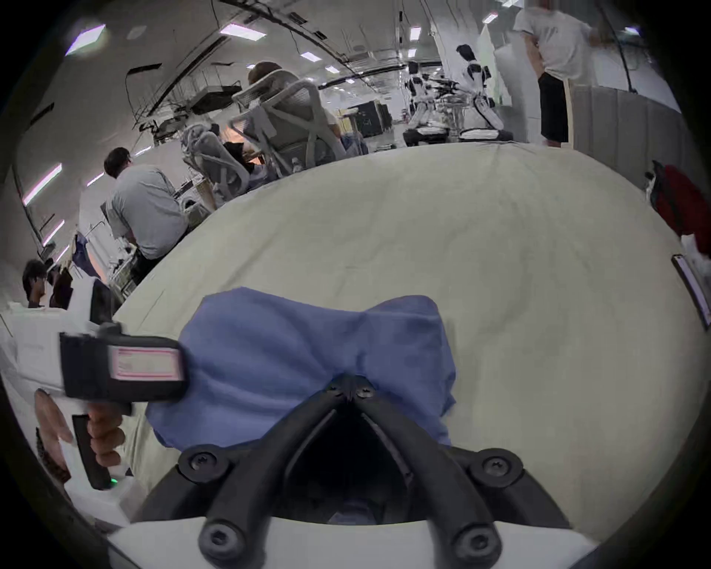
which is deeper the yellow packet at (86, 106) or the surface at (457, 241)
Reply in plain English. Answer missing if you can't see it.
missing
depth of the shirt at (307, 362)
Report lengths in centimetres. Reply in plain English. Answer missing if you can't see it.
That's 14.3 cm.
